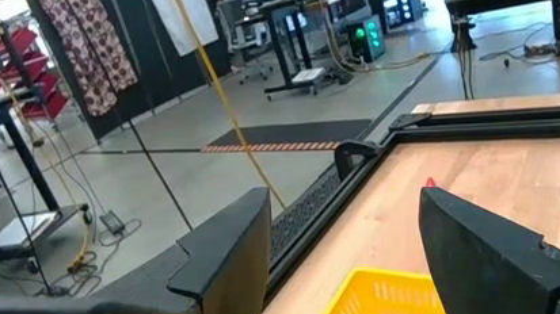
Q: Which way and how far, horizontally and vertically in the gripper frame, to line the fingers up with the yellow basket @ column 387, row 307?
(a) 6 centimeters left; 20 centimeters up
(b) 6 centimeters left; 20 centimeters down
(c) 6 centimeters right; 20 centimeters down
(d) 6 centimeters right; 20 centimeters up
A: c
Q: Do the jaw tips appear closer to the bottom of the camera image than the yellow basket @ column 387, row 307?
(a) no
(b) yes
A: a
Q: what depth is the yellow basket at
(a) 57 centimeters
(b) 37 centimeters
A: b
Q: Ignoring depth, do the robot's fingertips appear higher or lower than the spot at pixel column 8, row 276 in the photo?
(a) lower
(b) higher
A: b
